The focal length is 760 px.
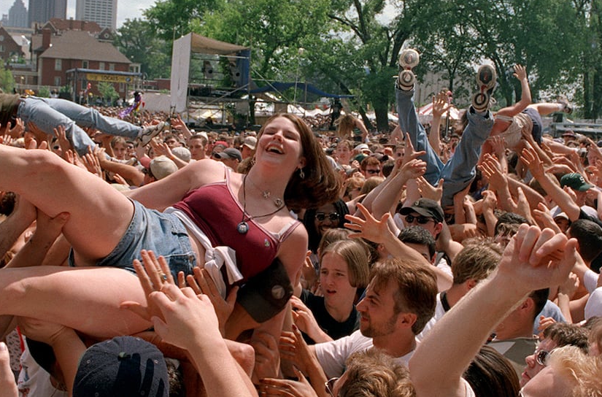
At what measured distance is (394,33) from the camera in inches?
1580

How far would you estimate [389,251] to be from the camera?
14.6 feet

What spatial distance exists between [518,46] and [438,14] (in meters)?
4.34

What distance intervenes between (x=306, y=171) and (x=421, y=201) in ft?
6.61

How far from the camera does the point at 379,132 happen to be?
38072mm

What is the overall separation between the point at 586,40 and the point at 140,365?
40.7m

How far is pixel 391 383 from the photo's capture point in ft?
8.56

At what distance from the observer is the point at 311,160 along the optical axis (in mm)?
4178

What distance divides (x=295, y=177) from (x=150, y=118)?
1529 centimetres

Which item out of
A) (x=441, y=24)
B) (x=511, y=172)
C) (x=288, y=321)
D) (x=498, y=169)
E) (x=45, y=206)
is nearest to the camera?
(x=45, y=206)

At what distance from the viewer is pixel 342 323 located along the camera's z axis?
472 cm

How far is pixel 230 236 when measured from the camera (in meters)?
3.68

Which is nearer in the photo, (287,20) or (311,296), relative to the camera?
(311,296)

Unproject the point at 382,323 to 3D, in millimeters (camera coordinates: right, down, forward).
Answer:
(388, 590, 3622)

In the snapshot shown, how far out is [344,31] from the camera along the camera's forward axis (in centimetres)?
4116

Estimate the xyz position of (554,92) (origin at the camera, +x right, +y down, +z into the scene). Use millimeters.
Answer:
(13552, -5680, 40136)

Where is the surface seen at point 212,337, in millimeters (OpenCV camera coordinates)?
(-247, 390, 2171)

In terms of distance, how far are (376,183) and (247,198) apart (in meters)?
3.46

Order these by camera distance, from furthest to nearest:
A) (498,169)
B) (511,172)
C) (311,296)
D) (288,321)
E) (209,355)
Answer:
(511,172)
(498,169)
(311,296)
(288,321)
(209,355)

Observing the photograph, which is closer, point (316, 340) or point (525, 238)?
point (525, 238)

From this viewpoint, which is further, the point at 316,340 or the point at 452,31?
the point at 452,31

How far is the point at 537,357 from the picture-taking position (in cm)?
294

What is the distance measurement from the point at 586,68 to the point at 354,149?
29.7 metres
